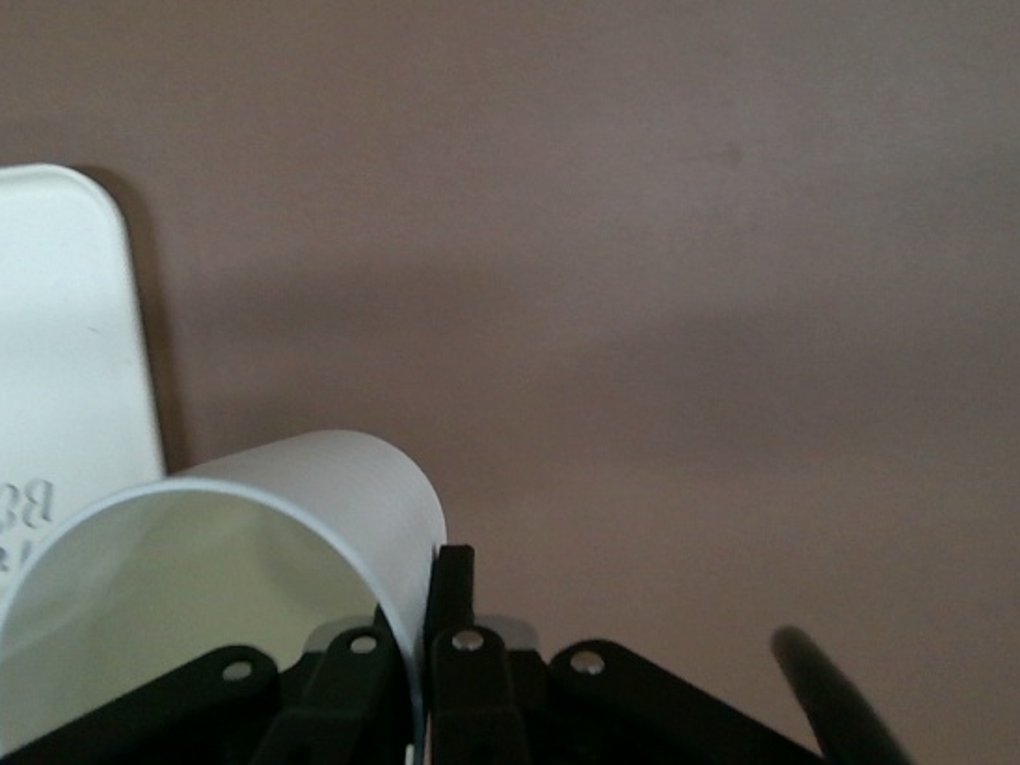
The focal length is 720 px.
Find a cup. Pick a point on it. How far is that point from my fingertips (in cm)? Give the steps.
Where the fingertips would meet: pixel (431, 583), depth ≈ 16.4 cm
Cup: pixel (261, 546), depth ≈ 20.0 cm
Forward = object depth - fingertip depth = 20.0 - 16.4 = 3.6 cm
Right of the fingertips ≈ -5.0 cm
Down from the fingertips ≈ 0.3 cm
Straight-line distance = √(forward² + right² + down²) = √(3.6² + (-5.0)² + 0.3²) = 6.2 cm
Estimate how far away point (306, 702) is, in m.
0.099
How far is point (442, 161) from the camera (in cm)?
32.6
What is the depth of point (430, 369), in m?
0.338
